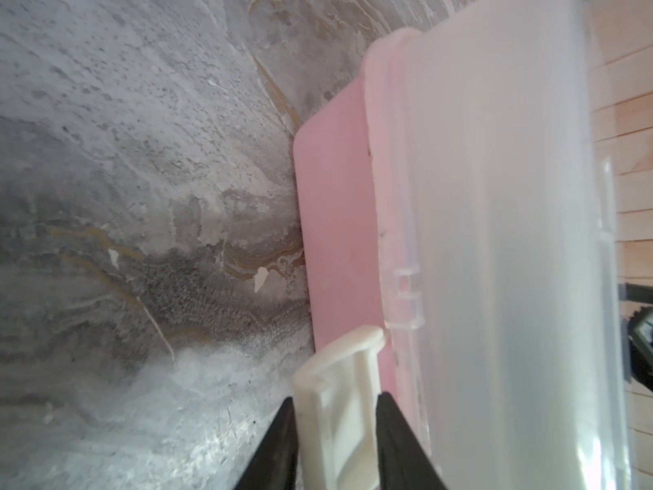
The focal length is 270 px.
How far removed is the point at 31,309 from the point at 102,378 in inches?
1.28

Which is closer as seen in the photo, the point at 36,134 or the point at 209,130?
the point at 36,134

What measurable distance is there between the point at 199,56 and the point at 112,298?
0.11 meters

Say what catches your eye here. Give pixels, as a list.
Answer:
- white latch (337, 364)

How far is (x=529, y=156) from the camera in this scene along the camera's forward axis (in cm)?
7.7

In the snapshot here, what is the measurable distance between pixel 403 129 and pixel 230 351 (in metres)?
0.12

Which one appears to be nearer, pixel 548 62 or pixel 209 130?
pixel 548 62

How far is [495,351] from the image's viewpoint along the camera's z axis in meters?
0.09

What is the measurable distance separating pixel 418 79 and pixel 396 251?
57 mm

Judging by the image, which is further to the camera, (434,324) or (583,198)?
(434,324)

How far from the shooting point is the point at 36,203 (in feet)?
0.33

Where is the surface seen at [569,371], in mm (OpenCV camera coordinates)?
(73, 35, 78)

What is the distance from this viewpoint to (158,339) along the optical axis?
0.387 ft

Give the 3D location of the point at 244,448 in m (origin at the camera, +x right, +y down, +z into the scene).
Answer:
(-0.041, 0.095, 0.137)

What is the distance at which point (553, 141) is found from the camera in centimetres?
7.4

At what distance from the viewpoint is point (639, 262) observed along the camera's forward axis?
49.3cm

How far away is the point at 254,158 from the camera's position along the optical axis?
152 mm

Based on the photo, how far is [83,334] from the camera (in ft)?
0.34
